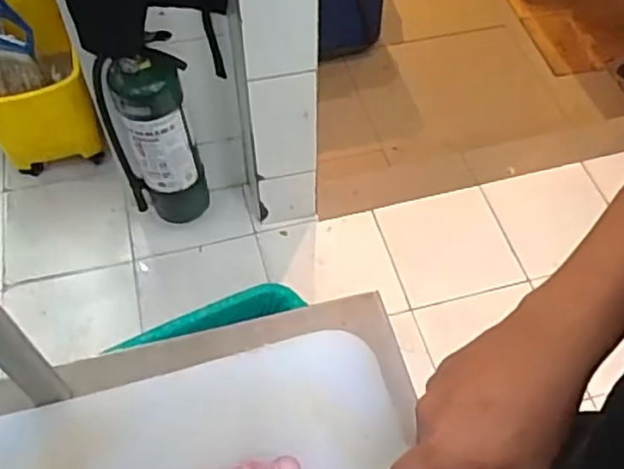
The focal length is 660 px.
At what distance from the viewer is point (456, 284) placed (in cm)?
152.3

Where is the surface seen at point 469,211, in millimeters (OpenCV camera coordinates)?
(391, -57, 1631)

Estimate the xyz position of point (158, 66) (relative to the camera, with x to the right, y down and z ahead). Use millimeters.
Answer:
(-281, -308, 1213)

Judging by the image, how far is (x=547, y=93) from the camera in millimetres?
2021

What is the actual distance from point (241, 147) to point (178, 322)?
63.9 centimetres

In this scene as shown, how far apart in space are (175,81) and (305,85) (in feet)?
0.813

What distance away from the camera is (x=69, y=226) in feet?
5.345

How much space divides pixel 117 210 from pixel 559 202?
110.5 centimetres

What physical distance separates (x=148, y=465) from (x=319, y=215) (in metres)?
1.154

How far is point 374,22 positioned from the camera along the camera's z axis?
6.507ft

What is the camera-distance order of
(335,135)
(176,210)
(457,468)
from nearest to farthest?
1. (457,468)
2. (176,210)
3. (335,135)

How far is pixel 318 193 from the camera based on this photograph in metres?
1.612

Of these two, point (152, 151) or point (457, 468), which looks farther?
point (152, 151)

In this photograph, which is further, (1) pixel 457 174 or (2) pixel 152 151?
(1) pixel 457 174

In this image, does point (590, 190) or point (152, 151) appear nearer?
point (152, 151)

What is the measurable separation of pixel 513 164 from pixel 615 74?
0.627 meters

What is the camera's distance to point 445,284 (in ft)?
5.005

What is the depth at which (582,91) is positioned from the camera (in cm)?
202.6

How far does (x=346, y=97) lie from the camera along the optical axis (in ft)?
6.568

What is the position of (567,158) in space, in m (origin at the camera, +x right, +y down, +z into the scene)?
(0.675, -0.201, 1.722)

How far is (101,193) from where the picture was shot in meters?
1.700

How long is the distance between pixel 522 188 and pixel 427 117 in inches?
16.82

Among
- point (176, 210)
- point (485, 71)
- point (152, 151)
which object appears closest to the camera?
point (152, 151)
